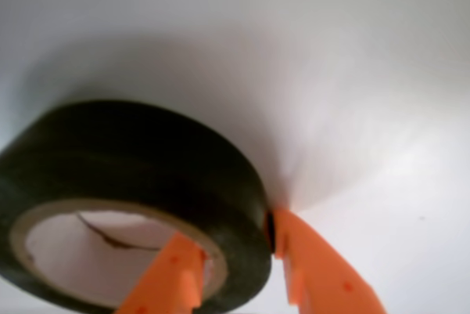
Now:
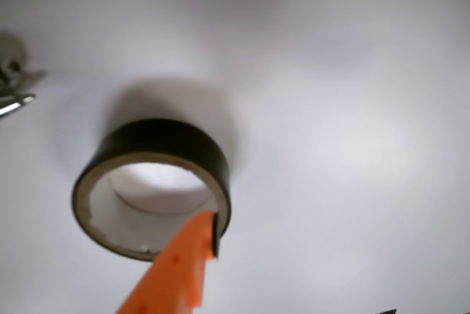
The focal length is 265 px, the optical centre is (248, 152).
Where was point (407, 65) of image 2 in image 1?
out of view
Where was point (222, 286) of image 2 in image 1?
out of view
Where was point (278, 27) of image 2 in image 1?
out of view
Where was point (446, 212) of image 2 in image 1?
out of view
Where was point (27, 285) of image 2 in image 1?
out of view
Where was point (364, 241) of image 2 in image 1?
out of view
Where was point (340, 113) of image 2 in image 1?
out of view
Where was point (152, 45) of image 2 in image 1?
out of view
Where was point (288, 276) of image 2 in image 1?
out of view
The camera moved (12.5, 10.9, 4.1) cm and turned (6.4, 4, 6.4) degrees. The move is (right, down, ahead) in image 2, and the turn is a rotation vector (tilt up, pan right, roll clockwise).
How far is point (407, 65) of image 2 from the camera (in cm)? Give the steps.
In image 1: out of view, so can't triangulate
Depth ≈ 8.7 cm
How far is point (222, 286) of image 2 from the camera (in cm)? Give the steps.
In image 1: out of view, so can't triangulate
Depth ≈ 14.1 cm
